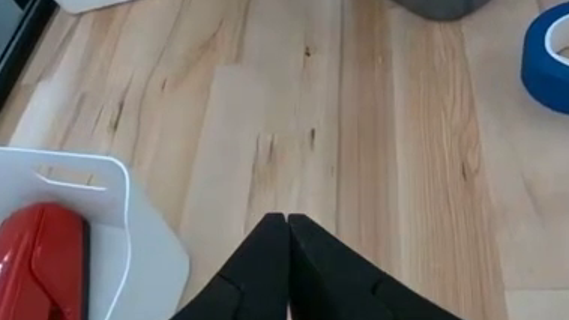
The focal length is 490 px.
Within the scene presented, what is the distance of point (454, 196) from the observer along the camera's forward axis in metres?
0.256

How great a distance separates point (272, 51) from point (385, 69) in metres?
0.088

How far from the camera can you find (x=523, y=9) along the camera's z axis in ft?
1.018

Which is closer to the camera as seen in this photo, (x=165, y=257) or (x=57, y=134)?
(x=165, y=257)

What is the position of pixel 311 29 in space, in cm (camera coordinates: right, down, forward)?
(1.9, -9.7, 36.2)

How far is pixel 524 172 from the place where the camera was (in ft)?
0.827

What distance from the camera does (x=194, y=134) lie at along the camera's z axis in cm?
33.9

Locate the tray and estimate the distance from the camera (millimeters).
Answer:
(132, 268), 225 millimeters

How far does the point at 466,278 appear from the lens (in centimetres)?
23.2

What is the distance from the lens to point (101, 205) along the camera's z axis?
284mm

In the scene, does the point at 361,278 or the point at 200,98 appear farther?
the point at 200,98

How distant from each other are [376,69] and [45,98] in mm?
294

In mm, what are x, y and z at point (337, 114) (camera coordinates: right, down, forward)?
(32, -28, 309)

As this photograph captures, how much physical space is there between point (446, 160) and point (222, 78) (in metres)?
0.173

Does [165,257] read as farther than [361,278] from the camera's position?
Yes

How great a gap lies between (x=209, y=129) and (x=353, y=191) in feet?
0.380

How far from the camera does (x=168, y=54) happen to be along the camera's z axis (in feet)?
1.315

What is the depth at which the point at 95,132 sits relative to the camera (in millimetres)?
373
